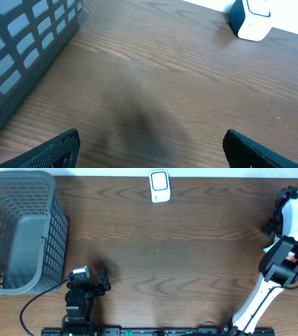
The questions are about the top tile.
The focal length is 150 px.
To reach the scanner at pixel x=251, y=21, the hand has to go right.
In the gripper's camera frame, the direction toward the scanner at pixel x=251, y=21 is up.
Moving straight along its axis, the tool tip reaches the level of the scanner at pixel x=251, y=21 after 0.35 m.
